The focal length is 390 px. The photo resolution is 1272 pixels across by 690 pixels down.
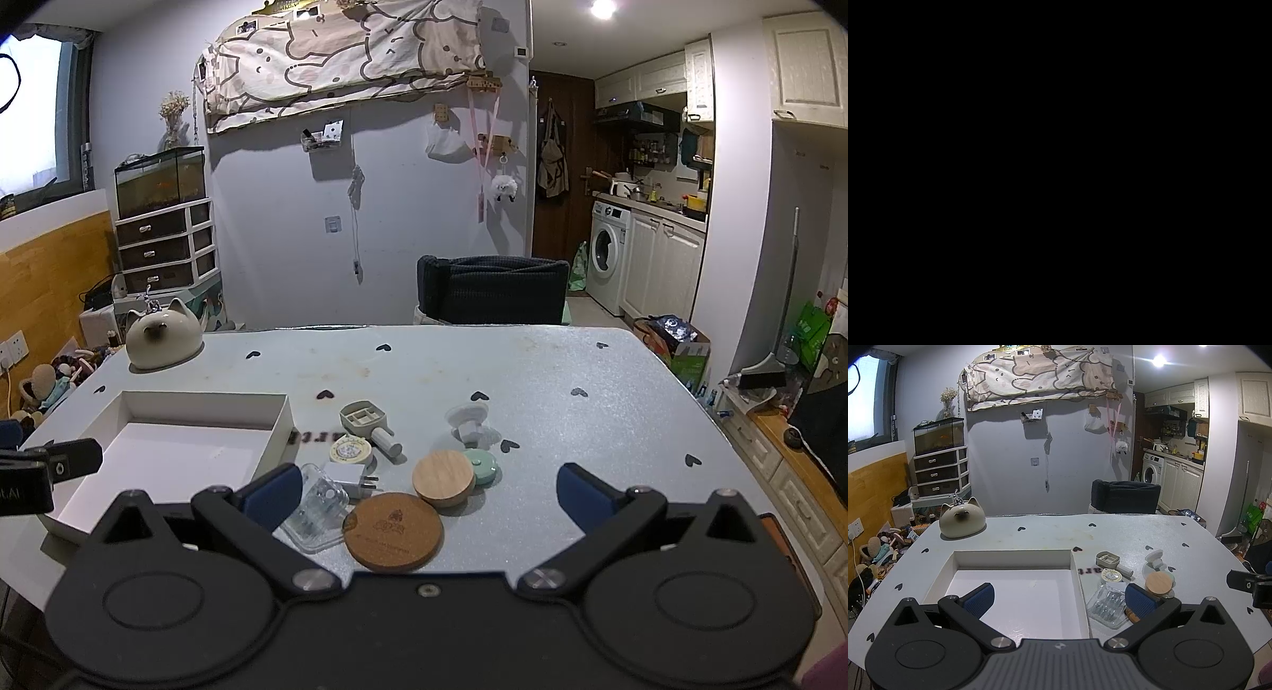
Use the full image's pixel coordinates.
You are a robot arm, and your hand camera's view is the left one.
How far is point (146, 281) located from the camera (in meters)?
1.09

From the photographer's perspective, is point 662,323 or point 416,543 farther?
point 662,323

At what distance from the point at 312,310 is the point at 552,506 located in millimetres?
1218

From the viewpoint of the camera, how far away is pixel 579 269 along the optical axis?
316.1 cm

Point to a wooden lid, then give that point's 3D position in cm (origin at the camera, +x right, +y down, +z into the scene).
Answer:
[442, 476], at (1.1, 11.5, 40.7)

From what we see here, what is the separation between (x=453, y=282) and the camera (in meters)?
0.91

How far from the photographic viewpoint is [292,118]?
3.484 feet

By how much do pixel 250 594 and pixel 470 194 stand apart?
4.333 ft

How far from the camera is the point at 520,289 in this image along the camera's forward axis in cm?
91.7

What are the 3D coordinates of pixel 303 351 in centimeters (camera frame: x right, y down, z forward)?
(-24.5, -3.3, 71.5)

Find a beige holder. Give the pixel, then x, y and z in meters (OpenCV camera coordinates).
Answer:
(363, 417), at (-0.094, 0.066, 0.525)

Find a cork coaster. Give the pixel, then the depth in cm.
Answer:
(392, 531), 36.2 cm

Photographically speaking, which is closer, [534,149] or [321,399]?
[321,399]

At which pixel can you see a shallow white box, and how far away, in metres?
(160, 407), 0.502 metres

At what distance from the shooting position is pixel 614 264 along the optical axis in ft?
8.66

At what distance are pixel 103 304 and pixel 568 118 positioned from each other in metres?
3.46

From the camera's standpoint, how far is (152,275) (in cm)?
108.5

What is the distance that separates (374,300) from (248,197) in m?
0.61

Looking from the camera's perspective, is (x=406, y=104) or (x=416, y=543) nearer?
(x=416, y=543)

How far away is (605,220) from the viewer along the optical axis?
2.74 meters

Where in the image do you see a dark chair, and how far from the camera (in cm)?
(490, 290), 91.5 cm

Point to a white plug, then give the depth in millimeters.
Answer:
(348, 478), 405 millimeters

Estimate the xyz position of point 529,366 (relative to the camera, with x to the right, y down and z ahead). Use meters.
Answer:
(0.162, -0.004, 0.658)
